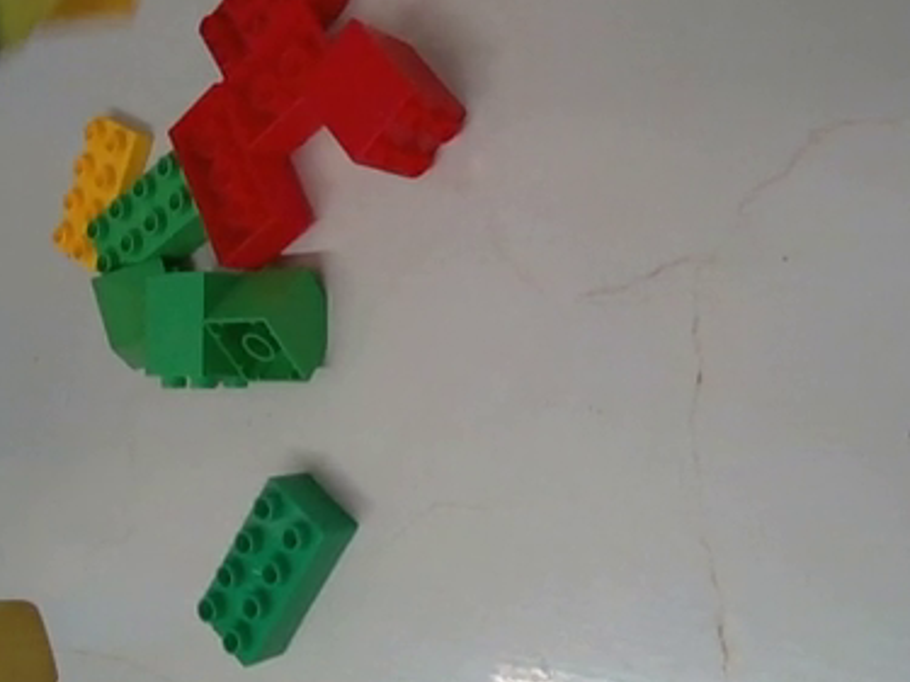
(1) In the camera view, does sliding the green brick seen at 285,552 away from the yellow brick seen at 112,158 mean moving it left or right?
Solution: right
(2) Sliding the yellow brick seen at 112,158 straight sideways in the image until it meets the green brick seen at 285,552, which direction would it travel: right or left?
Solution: right
